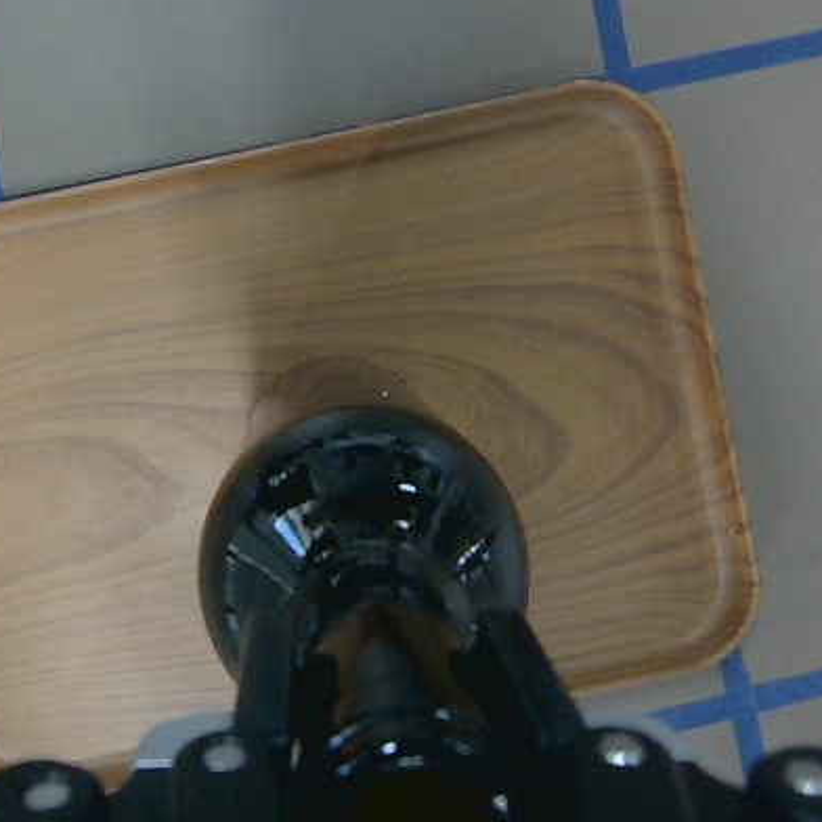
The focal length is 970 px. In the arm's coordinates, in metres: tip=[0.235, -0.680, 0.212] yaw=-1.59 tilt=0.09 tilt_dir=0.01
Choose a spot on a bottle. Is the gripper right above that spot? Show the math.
Bottle: at (359, 539)
Spot straight below the gripper: (387, 670)
Offset right in the image ~ -0.003 m
Offset up in the image ~ 0.016 m
Image right, in the arm's axes = (cos(yaw), sin(yaw)) = (cos(-1.59), sin(-1.59)) = (-0.019, -1.000)
Image up, in the arm's axes = (-sin(yaw), cos(yaw)) = (1.000, -0.019)
Move = offset right * image right + offset up * image up = -0.003 * (-0.019, -1.000) + 0.016 * (1.000, -0.019) = (0.016, 0.003) m
Goal = tip + move = (0.235, -0.680) + (0.016, 0.003) = (0.251, -0.677) m
Length of the move = sqrt(0.016**2 + 0.003**2) = 0.016 m
Lined up (within 0.02 m)? 0.016 < 0.02, so yes
